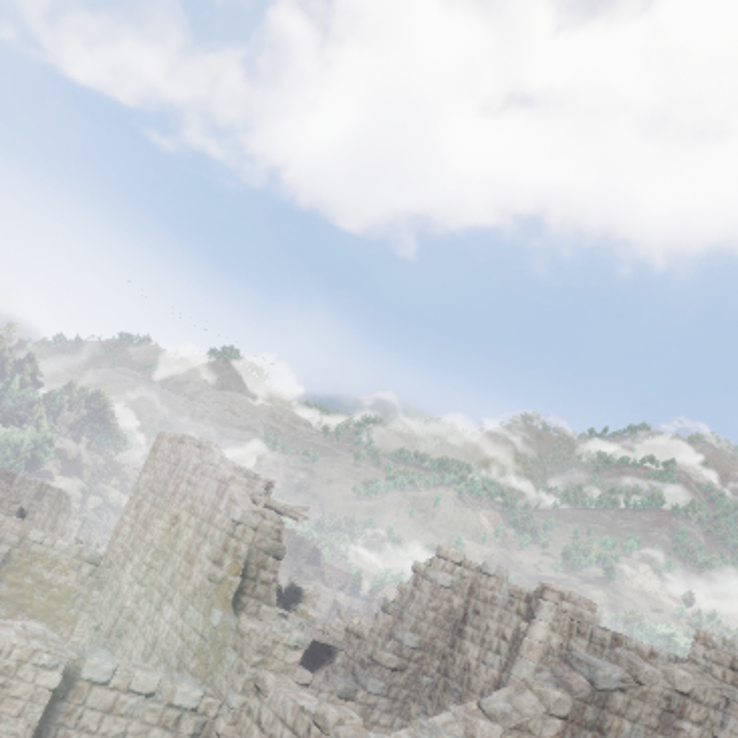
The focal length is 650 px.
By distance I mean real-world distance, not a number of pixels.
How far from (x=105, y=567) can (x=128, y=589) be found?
4.26m

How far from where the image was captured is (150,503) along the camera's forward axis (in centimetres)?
2626

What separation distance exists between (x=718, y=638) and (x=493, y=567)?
7.70m

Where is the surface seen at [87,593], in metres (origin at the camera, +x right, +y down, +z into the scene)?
(-12.12, 9.77, 25.82)

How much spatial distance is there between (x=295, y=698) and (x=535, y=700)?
4.88 metres

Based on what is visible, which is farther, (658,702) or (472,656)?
(472,656)

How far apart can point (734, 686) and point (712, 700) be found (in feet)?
2.07

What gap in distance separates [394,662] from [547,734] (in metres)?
10.1

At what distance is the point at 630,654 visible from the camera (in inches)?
600

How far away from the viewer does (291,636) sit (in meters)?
15.2

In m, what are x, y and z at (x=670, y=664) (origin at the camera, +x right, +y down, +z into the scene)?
(7.04, 7.19, 16.55)

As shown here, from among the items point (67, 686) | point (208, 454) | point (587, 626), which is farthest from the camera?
point (208, 454)

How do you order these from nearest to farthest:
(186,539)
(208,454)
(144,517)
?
(186,539), (208,454), (144,517)

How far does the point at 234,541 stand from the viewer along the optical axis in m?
19.0

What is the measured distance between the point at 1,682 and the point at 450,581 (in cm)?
1594

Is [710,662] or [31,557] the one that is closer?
[710,662]

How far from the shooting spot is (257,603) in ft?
64.6

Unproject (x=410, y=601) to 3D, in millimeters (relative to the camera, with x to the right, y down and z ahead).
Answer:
(1438, 9343, 25725)

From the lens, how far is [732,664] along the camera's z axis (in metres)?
16.6

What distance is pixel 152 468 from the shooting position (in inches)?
1077

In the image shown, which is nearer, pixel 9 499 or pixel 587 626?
pixel 587 626

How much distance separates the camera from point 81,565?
25.7 metres

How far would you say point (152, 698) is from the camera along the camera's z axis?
535 inches
